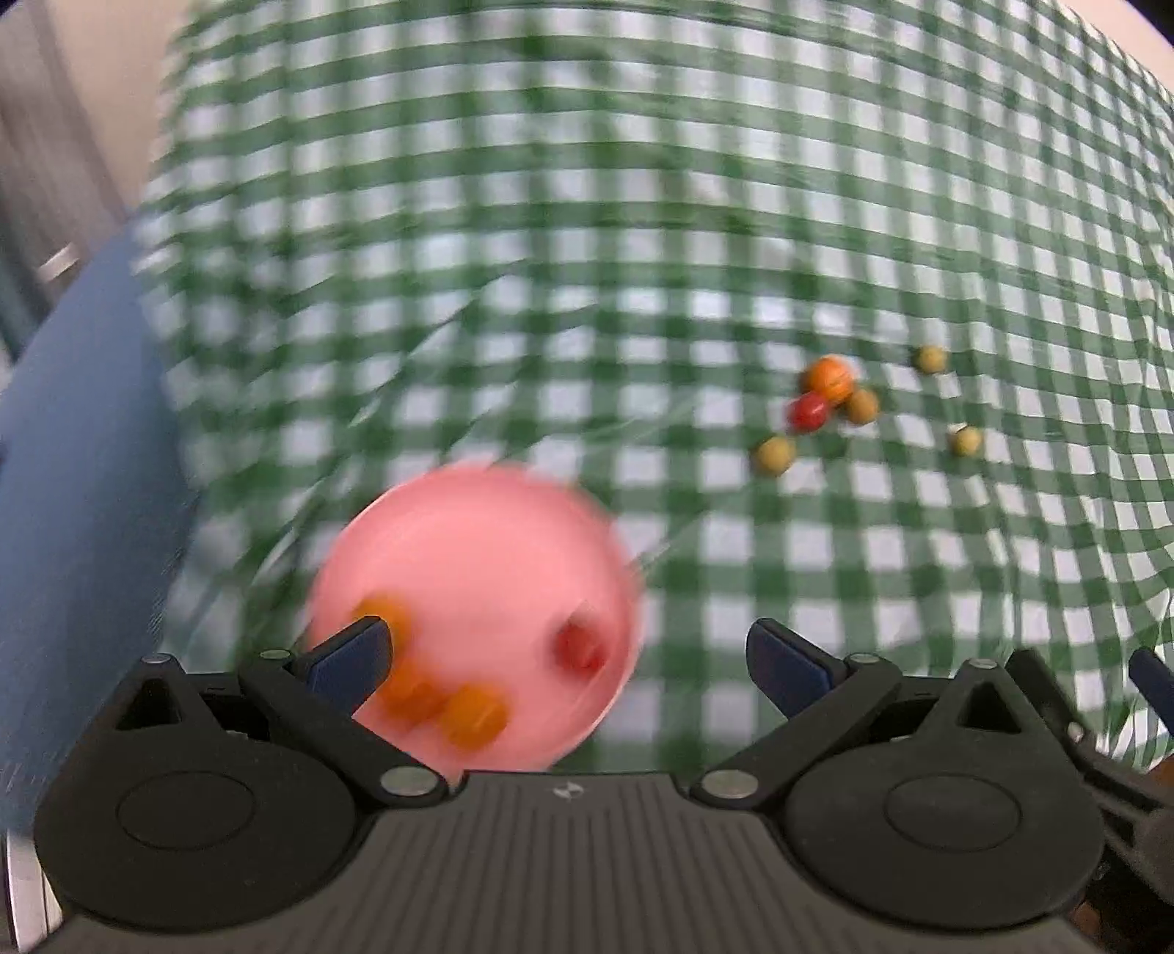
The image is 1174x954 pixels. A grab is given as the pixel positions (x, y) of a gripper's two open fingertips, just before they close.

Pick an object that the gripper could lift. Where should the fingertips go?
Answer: [[743, 476], [799, 442]]

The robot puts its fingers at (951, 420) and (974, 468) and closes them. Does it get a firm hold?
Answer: Yes

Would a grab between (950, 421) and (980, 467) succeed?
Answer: Yes

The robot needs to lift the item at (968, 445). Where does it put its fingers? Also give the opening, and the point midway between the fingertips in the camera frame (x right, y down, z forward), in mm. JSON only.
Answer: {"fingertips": [[947, 426], [982, 461]], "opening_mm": 46, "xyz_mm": [347, -40, 390]}

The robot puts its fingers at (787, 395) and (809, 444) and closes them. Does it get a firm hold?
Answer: Yes

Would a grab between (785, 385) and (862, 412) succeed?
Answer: No

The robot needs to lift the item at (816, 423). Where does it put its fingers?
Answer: [[806, 361], [847, 437]]

